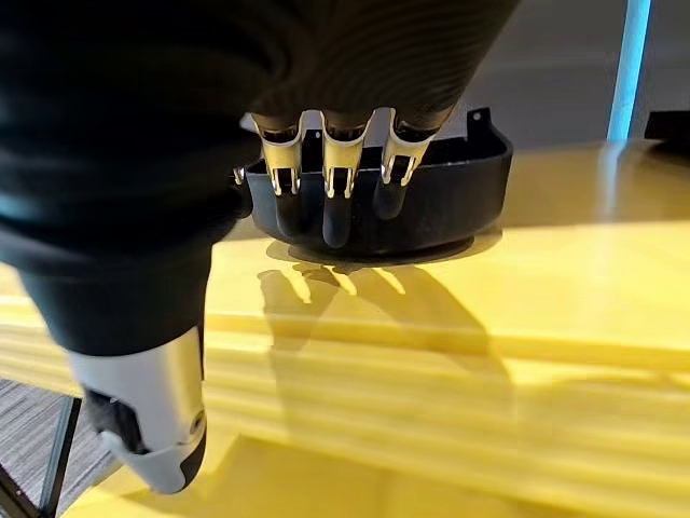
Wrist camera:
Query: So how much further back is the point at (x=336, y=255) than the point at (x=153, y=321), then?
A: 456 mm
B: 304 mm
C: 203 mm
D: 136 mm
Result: D
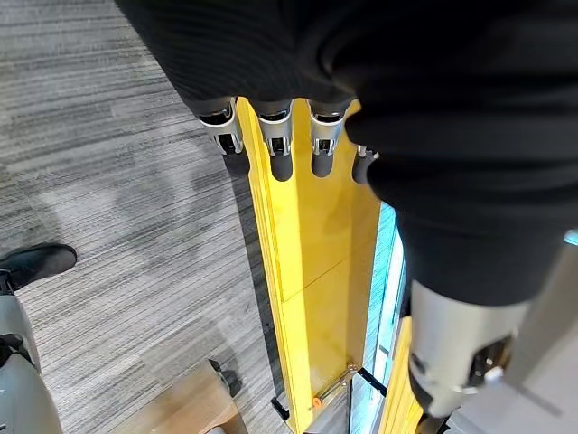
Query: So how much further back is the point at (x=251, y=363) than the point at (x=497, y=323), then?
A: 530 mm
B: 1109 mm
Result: B
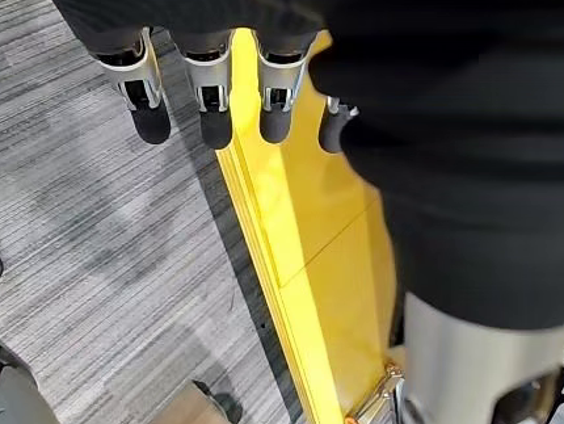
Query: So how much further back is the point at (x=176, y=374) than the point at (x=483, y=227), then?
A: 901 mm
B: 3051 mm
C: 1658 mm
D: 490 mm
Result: A
